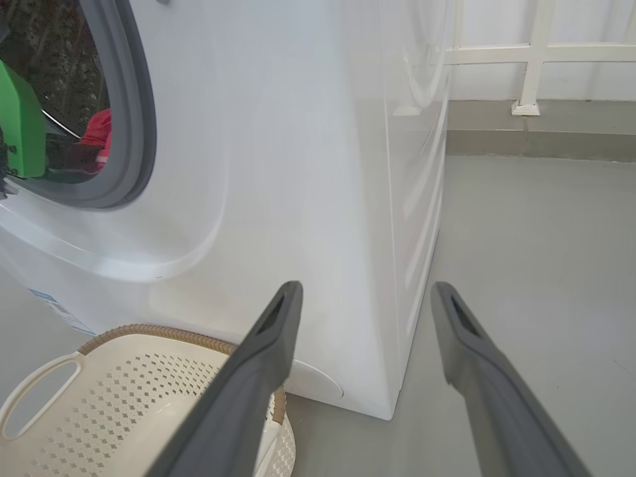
**Question:** Point (327, 267) — depth (cm)?
**Answer:** 23.4 cm

**Question:** Point (424, 41) — depth (cm)?
**Answer:** 29.1 cm

**Question:** Point (320, 200) — depth (cm)?
**Answer:** 19.7 cm

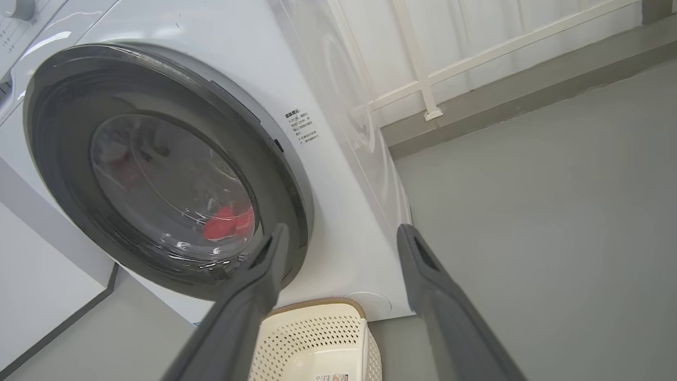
**Question:** Point (414, 135) — depth (cm)?
**Answer:** 123.1 cm

**Question:** Point (510, 47) — depth (cm)?
**Answer:** 112.1 cm

**Question:** Point (371, 195) — depth (cm)?
**Answer:** 46.7 cm

